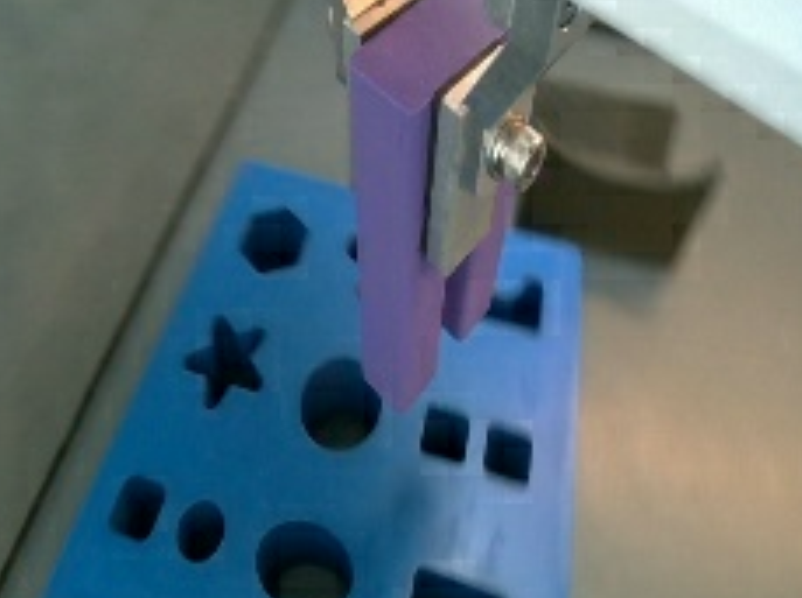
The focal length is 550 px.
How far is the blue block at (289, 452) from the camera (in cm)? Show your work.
True span ≈ 22.3 cm
Edges: (132, 411), (569, 526)
Span in pixels = √((569 - 132)² + (526 - 411)²) = 452 px
Distance = focal length · true span / span in pixels = 550 · 22.3 / 452 = 27.1 cm
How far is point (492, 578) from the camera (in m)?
0.249
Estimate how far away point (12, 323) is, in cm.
30.3
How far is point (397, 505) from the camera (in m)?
0.264
